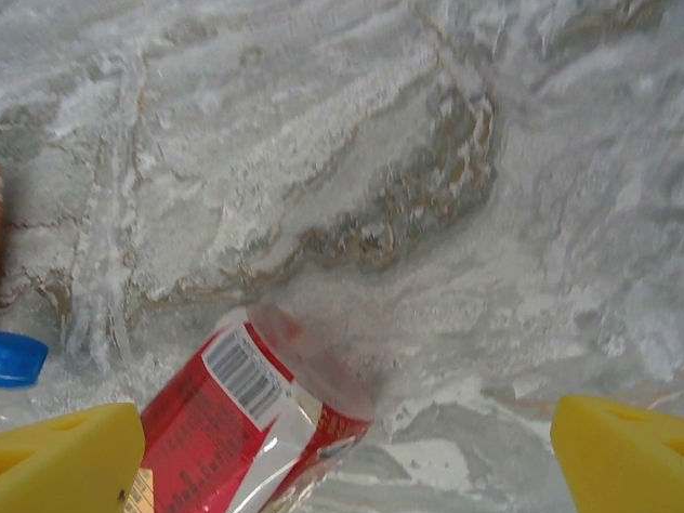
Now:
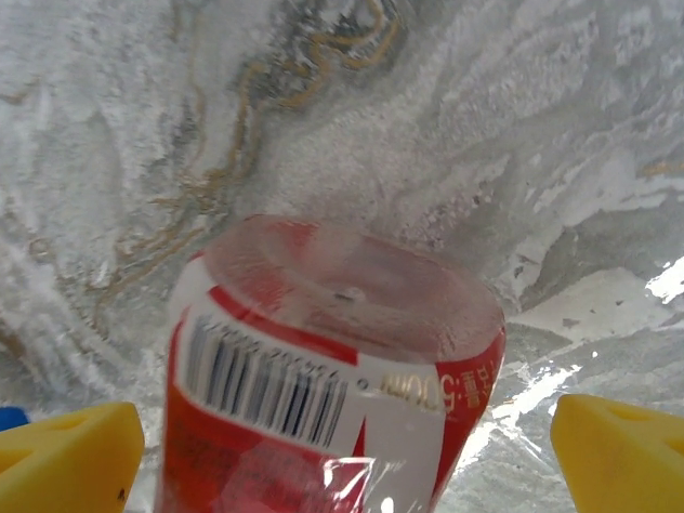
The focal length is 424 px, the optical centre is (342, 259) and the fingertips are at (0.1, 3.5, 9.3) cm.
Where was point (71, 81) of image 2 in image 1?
[217, 186]
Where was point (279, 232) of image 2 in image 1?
[282, 320]
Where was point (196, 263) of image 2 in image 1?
[243, 309]
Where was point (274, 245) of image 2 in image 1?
[278, 323]
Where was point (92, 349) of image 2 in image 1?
[114, 334]
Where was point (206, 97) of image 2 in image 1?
[282, 233]
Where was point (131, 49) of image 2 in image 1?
[259, 190]
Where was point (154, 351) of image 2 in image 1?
[154, 356]
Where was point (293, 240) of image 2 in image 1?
[288, 327]
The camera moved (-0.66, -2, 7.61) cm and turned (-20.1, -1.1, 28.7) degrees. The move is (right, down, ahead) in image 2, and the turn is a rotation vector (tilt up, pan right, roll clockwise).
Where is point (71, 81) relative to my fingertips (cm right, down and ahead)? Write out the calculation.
Same point in image 1: (217, 186)
Lens distortion: small
Without the rotation = (217, 186) rotated by (20.1, 1.1, -28.7) degrees = (153, 103)
Shift in x = 153 - 71 = 82 px
Pixels from centre = 153 - 342 = -189 px
Depth = (focal length * move right - pixels from centre * move ahead) / shift = (424 * (-0.66) - (-189) * 7.61) / 82 = (-279.84 - (-1438.29)) / 82 = 1158.45 / 82 = 14.1 cm
Right of the camera = (x - centre x) * depth / focal length = (71 - 342) * 14.1 / 424 = -9.0 cm
Down from the camera = (y - centre y) * depth / focal length = (81 - 259) * 14.1 / 424 = -5.9 cm
Offset = (right, down, depth) - fingertips = (-9.0, -5.9, 14.1) - (0.1, 3.5, 9.3) = (-9.1, -9.4, 4.8) cm
Between the fingers? no
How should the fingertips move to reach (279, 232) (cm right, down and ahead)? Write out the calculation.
Same point in image 1: (282, 320)
Lens distortion: small
Without the rotation = (282, 320) rotated by (20.1, 1.1, -28.7) degrees = (290, 195)
Shift in y = 195 - 232 = -37 px
Pixels from centre = 195 - 259 = -64 px
Depth = (focal length * move down - pixels from centre * move ahead) / shift = (424 * (-2) - (-64) * 7.61) / (-37) = (-848 - (-487.04)) / (-37) = -360.96 / (-37) = 9.8 cm
Right of the camera = (x - centre x) * depth / focal length = (279 - 342) * 9.8 / 424 = -1.5 cm
Down from the camera = (y - centre y) * depth / focal length = (232 - 259) * 9.8 / 424 = -0.6 cm
Offset = (right, down, depth) - fingertips = (-1.5, -0.6, 9.8) - (0.1, 3.5, 9.3) = (-1.6, -4.1, 0.5) cm
Between the fingers? no
